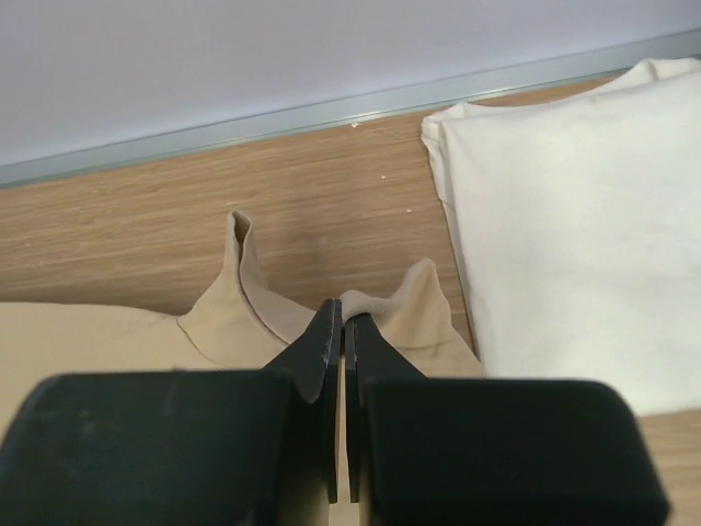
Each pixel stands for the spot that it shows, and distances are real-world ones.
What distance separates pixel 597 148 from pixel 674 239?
3.17 inches

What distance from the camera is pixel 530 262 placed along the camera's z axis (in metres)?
0.297

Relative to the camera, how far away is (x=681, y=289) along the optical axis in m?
0.270

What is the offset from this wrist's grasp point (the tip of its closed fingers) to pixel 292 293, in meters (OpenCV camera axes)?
(-0.044, 0.006, 0.192)

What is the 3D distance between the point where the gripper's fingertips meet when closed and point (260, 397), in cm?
11.5

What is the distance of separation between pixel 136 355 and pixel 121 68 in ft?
0.750

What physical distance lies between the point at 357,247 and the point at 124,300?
21.1 centimetres

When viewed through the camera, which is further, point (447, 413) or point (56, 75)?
point (56, 75)

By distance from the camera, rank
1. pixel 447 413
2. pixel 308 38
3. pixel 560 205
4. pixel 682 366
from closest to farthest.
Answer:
pixel 447 413 → pixel 682 366 → pixel 560 205 → pixel 308 38

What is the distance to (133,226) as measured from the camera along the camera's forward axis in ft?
1.282

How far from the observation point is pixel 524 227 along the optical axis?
30.4 centimetres

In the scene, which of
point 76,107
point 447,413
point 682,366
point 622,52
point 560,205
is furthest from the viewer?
point 76,107

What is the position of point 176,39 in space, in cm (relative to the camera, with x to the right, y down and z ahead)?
(-13.1, -16.7, 31.8)

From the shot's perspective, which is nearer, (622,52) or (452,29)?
(452,29)

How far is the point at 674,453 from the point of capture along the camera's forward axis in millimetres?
262

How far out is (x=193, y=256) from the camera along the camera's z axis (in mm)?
369

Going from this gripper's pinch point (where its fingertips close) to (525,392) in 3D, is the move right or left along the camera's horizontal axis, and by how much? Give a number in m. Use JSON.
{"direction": "right", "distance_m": 0.017}

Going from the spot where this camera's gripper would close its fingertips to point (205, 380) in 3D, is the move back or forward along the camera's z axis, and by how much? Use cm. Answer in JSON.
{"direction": "back", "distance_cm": 11.5}

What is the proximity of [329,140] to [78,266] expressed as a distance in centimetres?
25.8

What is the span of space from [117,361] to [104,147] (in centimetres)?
22.7

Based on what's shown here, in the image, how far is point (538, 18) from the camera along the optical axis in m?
0.324

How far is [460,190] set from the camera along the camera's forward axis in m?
0.317

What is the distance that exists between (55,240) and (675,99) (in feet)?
1.753

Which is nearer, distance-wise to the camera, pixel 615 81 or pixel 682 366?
pixel 682 366

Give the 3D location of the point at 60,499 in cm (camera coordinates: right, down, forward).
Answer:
(-2.0, 1.6, 2.9)

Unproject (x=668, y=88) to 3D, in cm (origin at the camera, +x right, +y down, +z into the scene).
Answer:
(23.0, -12.6, 30.8)

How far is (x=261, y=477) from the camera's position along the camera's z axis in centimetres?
3.2
